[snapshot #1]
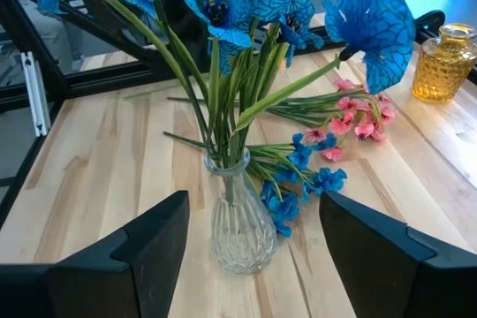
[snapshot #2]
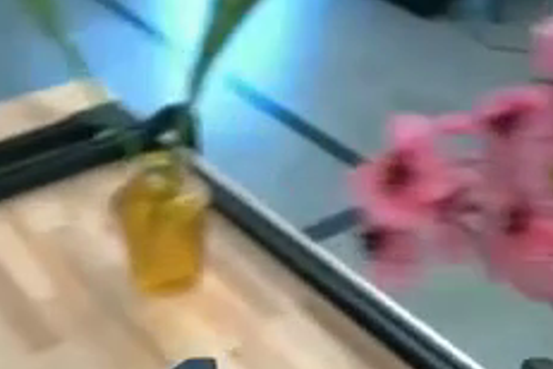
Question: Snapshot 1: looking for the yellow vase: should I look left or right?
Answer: right

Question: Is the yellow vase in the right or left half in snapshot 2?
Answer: left

